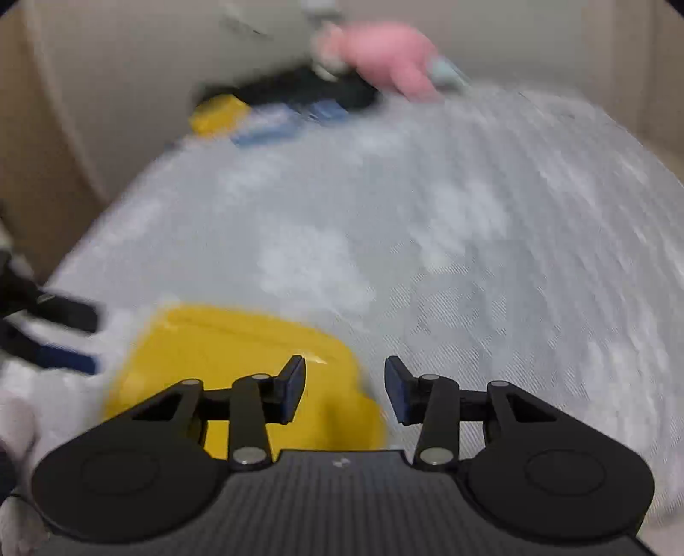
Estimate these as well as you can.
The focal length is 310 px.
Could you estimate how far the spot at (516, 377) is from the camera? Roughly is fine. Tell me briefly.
Somewhere near 25 cm.
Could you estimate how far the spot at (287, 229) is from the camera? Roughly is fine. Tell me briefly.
Somewhere near 43 cm.
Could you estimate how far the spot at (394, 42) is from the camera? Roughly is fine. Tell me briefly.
Somewhere near 71 cm.
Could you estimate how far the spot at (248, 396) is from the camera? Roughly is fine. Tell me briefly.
Somewhere near 9 cm.
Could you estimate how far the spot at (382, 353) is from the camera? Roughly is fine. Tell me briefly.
Somewhere near 29 cm.
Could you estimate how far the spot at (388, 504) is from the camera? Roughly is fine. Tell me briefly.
Somewhere near 4 cm.
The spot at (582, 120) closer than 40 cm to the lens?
no
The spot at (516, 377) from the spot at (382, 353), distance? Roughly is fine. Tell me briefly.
Looks like 13 cm.
